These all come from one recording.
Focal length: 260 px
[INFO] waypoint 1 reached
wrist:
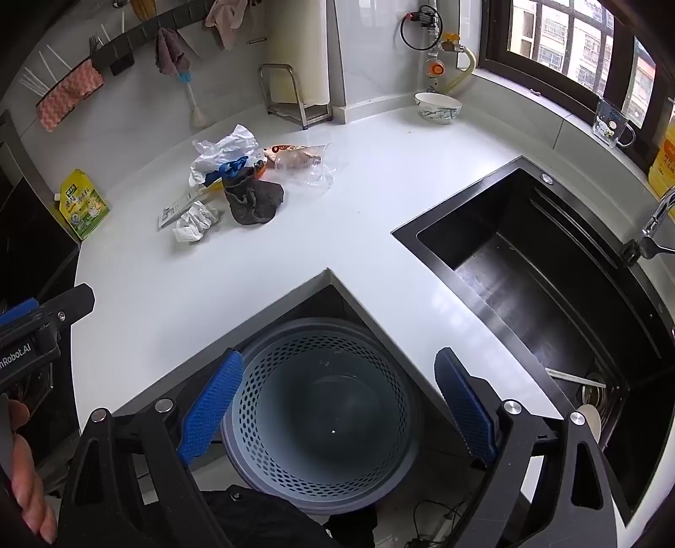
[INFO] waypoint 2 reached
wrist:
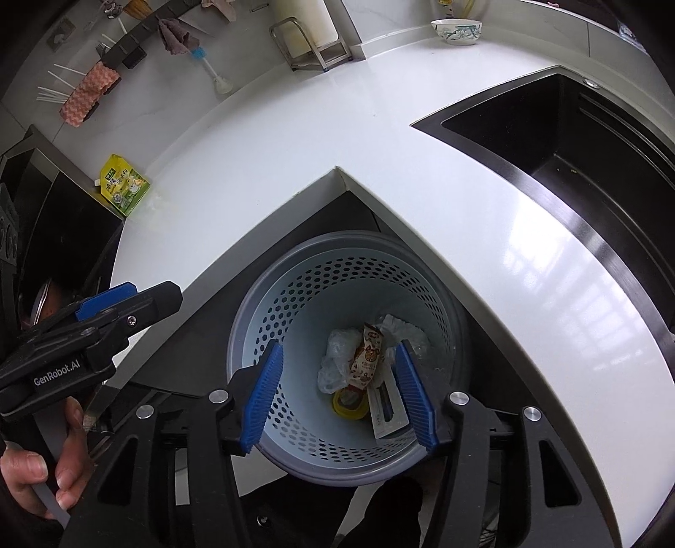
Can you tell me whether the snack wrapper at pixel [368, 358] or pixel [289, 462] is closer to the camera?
Between the snack wrapper at pixel [368, 358] and pixel [289, 462], the lens is nearest to pixel [289, 462].
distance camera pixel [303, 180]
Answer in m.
From where the picture was taken, pixel [303, 180] is about 0.254 m away.
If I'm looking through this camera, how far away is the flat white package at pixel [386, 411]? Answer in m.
In this image, the depth of the flat white package at pixel [386, 411] is roughly 0.335 m.
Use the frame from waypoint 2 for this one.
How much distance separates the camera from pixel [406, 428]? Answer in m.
Relative to the camera, pixel [406, 428] sits at a depth of 0.293 m.
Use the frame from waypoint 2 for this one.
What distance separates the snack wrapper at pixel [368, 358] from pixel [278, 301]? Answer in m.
The snack wrapper at pixel [368, 358] and pixel [278, 301] are 0.177 m apart.
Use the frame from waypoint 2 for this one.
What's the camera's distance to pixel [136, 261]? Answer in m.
From the lens, pixel [136, 261] is about 0.370 m away.
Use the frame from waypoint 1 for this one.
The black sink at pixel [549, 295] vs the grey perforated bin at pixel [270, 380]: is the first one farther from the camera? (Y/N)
Y.
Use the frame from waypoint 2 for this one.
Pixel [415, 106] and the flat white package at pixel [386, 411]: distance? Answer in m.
Measured in 3D, the distance from pixel [415, 106] to the flat white package at pixel [386, 411] is 0.409 m.
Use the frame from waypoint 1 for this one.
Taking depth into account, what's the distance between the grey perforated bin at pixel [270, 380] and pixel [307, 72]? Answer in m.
Between the grey perforated bin at pixel [270, 380] and pixel [307, 72], the distance is 0.589 m.
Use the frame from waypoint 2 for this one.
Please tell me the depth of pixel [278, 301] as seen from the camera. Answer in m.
Pixel [278, 301] has a depth from the camera of 0.337 m.
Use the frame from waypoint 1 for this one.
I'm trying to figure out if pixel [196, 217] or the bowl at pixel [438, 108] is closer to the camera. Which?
Checking pixel [196, 217] against the bowl at pixel [438, 108], the one with less depth is pixel [196, 217].
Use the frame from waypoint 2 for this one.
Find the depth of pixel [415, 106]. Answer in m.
Pixel [415, 106] has a depth from the camera of 0.251 m.
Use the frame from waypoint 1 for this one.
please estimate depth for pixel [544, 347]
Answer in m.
The z-distance from the camera to pixel [544, 347] is 0.415 m.
